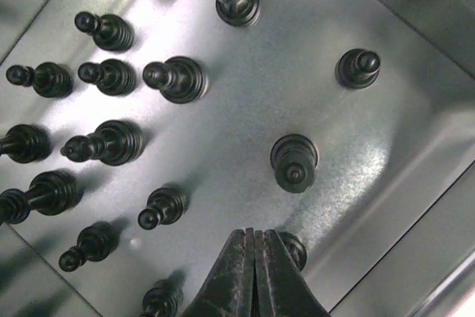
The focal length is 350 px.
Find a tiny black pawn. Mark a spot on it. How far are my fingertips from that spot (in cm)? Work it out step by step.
Where the fingertips would meet: at (254, 248), depth ≈ 9.5 cm
Tiny black pawn: at (48, 77), depth ≈ 14.8 cm
Ahead = object depth - fingertip depth = 14.8 - 9.5 = 5.3 cm
Right of the fingertips ≈ -8.6 cm
Down from the fingertips ≈ -5.3 cm
Distance = sqrt(ahead^2 + right^2 + down^2) = sqrt(5.3^2 + (-8.6)^2 + (-5.3)^2) = 11.4 cm
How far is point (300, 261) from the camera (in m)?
0.146
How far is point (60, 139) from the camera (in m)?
0.162
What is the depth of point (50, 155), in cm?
16.3
